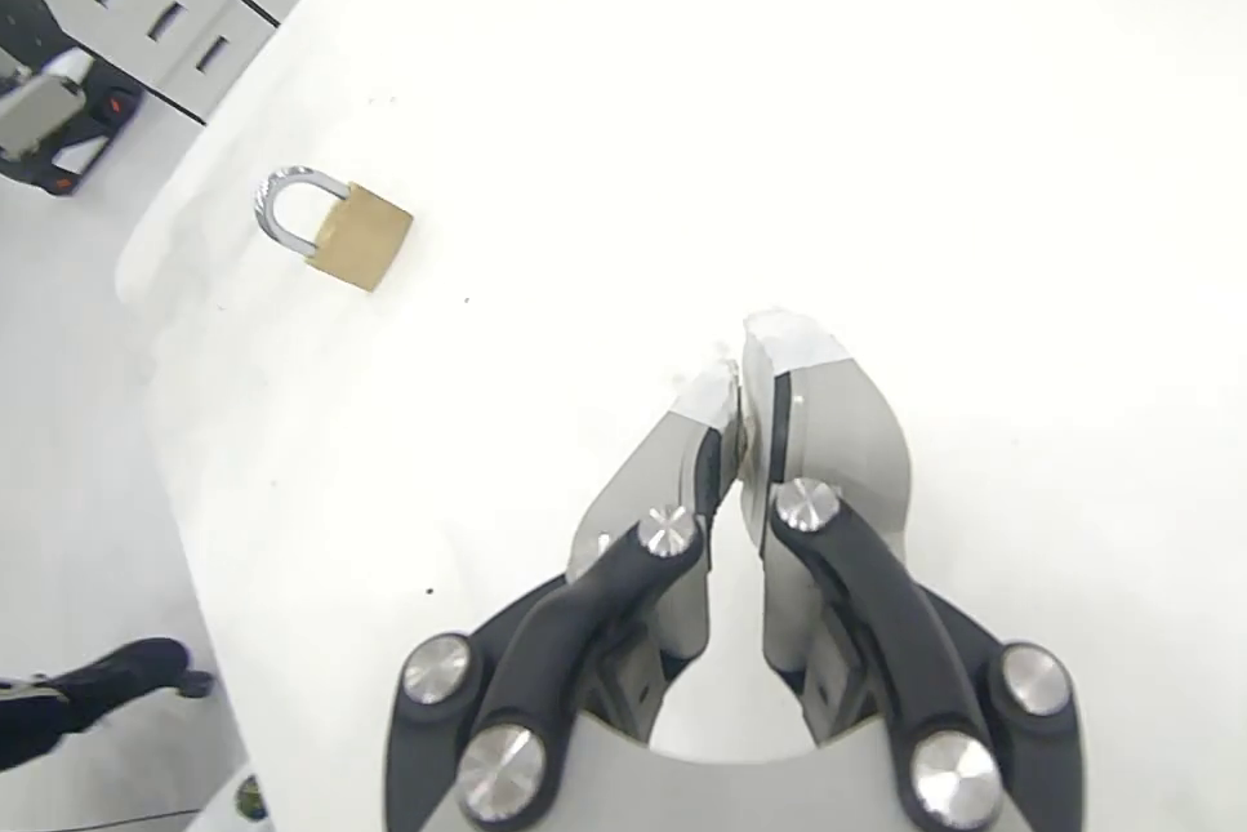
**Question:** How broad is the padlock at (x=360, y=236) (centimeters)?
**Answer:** 4.1 cm

